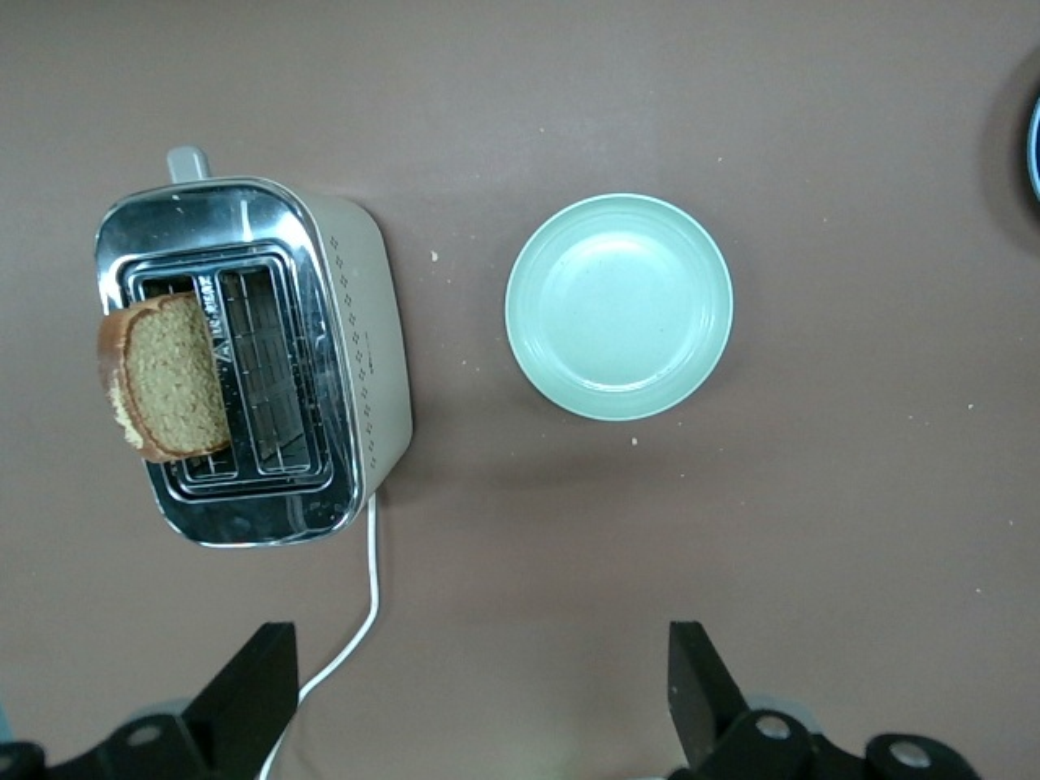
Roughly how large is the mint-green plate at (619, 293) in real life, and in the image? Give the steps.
Real size ≈ 19.9 cm
Opposite edges: (619, 194), (619, 420)
Size in pixels = 420 − 194 = 226 px
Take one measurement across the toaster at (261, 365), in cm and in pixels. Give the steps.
Real size ≈ 24.5 cm
Opposite edges: (223, 178), (298, 541)
Size in pixels = √((298 − 223)² + (541 − 178)²) = 371 px
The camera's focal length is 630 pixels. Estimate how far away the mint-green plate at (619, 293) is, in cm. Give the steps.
Depth = focal length × real size ÷ size in pixels = 630 × 19.9 ÷ 226 = 55.5 cm
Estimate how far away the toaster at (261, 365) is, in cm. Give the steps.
Depth = focal length × real size ÷ size in pixels = 630 × 24.5 ÷ 371 = 41.6 cm
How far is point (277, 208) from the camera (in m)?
0.389
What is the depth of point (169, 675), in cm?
68.3
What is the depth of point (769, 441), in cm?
59.8
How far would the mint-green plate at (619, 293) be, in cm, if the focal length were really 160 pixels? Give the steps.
Depth = focal length × real size ÷ size in pixels = 160 × 19.9 ÷ 226 = 14.1 cm
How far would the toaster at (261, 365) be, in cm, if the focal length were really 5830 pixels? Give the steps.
Depth = focal length × real size ÷ size in pixels = 5830 × 24.5 ÷ 371 = 385.0 cm
